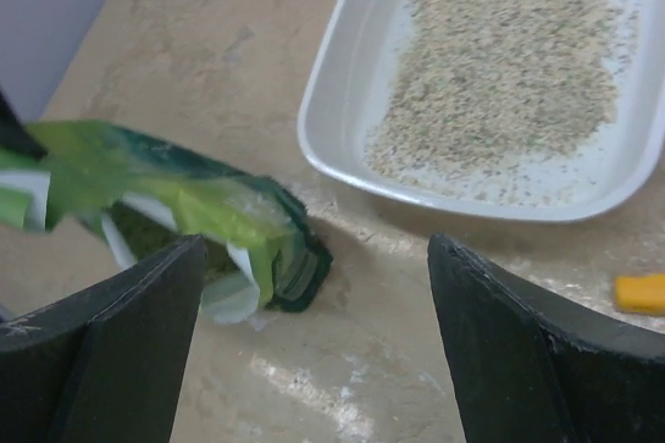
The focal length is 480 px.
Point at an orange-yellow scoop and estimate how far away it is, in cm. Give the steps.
Location: (659, 294)
Edges: (656, 273), (656, 314)
Span in the image = 314 - 273 = 41 px
True span ≈ 2.7 cm
Distance from the camera = focal length * true span / span in the image = 480 * 2.7 / 41 = 31.6 cm
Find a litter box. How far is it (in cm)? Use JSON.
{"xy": [575, 187], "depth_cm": 38.0}
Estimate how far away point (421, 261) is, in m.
0.416
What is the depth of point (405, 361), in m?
0.393
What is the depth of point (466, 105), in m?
0.440
